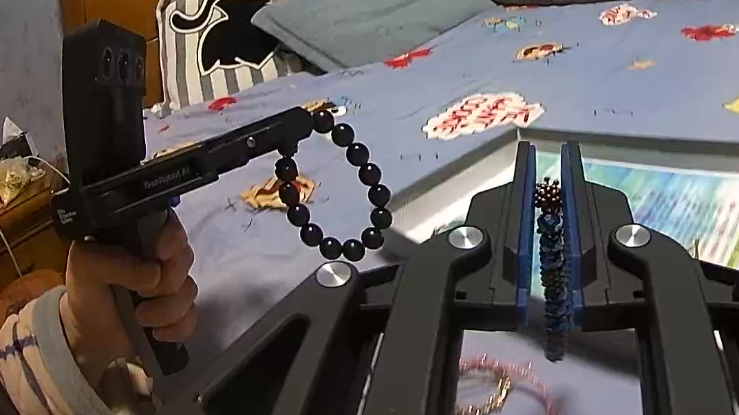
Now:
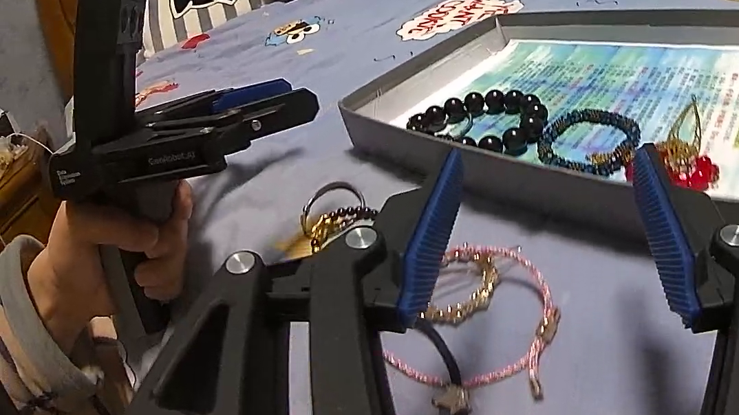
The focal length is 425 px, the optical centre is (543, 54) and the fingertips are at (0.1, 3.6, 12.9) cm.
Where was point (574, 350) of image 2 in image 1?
out of view
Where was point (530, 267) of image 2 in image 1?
[537, 382]
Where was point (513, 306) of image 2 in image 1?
[522, 411]
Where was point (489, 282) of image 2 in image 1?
[503, 390]
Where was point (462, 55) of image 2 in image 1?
[483, 166]
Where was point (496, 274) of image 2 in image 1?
[509, 383]
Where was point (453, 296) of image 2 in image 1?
[473, 398]
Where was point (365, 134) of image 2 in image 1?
[392, 240]
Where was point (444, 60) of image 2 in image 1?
[468, 170]
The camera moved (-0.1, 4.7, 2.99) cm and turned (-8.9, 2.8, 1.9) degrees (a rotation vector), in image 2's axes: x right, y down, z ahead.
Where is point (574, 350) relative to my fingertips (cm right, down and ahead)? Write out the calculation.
Same point in image 1: out of view, so can't triangulate
Estimated depth ≈ 12.0 cm
Right of the camera ≈ 1.1 cm
Down from the camera ≈ 10.2 cm
Offset = (right, down, depth) - fingertips = (1.1, 10.2, 12.0) - (0.1, 3.6, 12.9) = (1.0, 6.6, -0.9) cm
Would the fingertips close on that exact spot? no
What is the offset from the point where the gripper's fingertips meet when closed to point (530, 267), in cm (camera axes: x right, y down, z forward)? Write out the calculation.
Same point in image 1: (537, 382)
Lens distortion: too large to triangulate
Estimated depth ≈ 14.6 cm
Right of the camera ≈ -0.5 cm
Down from the camera ≈ 8.1 cm
Offset = (right, down, depth) - fingertips = (-0.5, 8.1, 14.6) - (0.1, 3.6, 12.9) = (-0.6, 4.5, 1.7) cm
Would the fingertips close on that exact spot? no
